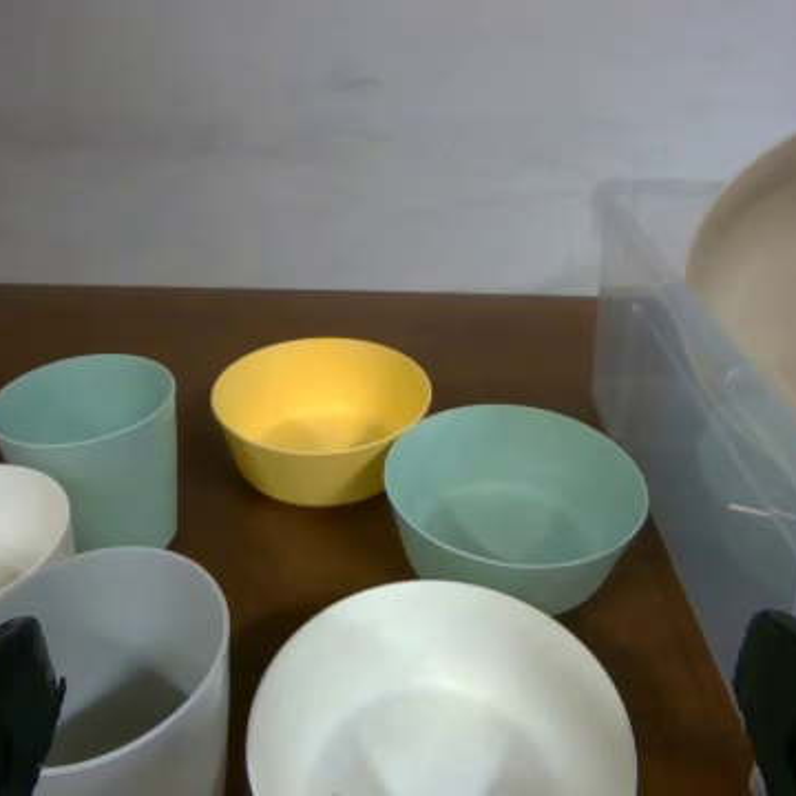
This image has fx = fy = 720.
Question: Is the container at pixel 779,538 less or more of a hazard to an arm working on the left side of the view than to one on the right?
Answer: Less.

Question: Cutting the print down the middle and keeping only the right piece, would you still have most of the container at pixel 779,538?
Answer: Yes.

